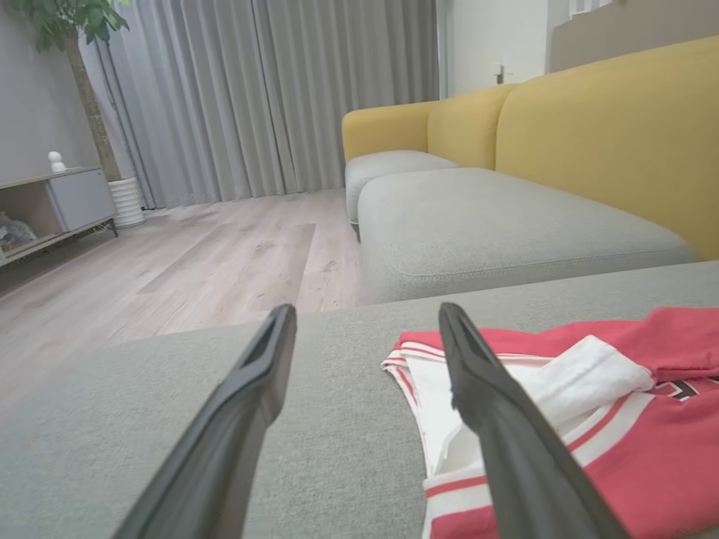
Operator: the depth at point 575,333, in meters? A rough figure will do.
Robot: 0.28 meters
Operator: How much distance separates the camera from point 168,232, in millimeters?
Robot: 2563 millimeters
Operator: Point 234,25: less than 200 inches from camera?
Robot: yes
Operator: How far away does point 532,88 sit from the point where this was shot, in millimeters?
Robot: 1248 millimeters
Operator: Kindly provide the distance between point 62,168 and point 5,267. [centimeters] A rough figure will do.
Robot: 72 centimeters
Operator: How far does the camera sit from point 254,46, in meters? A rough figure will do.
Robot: 3.18 meters
